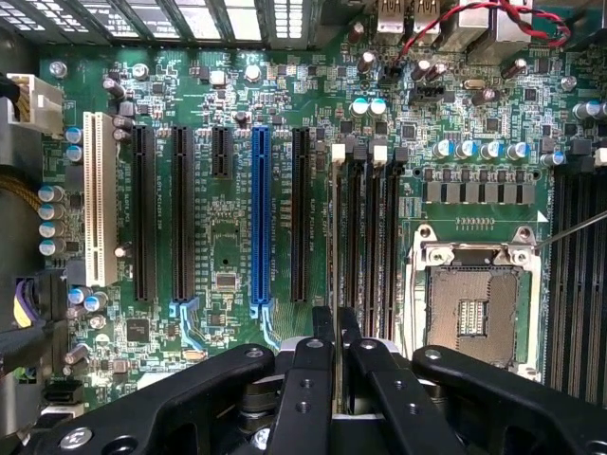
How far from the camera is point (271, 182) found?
0.199 metres

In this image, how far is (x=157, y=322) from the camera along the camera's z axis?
0.201 meters

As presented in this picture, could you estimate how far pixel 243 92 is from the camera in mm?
196

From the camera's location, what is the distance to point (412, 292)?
202 mm

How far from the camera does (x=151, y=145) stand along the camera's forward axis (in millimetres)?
193

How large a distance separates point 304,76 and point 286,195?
0.064m

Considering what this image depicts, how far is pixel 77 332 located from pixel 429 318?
0.191m

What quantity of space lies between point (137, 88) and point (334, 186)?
0.377 feet

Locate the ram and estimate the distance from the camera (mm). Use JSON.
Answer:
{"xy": [334, 228], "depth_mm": 197}

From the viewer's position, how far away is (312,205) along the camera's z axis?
0.656ft

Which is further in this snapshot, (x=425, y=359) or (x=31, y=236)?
(x=31, y=236)

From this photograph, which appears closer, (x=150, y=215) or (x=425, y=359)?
(x=425, y=359)

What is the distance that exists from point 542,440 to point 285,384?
58 mm

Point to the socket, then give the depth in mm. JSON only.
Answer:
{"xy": [471, 307], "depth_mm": 205}

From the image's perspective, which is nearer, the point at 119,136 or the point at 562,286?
the point at 119,136

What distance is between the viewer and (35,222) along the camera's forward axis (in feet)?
0.640

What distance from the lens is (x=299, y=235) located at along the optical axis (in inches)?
7.70

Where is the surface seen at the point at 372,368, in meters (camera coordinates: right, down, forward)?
(0.019, 0.037, 0.100)

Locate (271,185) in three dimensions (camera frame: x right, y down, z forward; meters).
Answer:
(-0.017, -0.025, 0.199)
